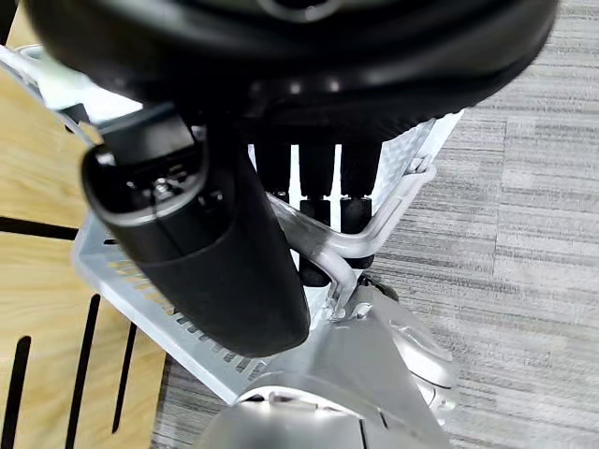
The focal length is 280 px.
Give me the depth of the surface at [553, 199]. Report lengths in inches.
21.5 inches
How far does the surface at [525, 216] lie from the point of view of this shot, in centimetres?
55.4 centimetres
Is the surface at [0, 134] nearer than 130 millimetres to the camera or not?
No
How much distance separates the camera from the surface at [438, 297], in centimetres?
56.9 centimetres
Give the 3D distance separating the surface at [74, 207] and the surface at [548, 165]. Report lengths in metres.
0.815 metres
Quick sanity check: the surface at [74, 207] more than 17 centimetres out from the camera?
Yes
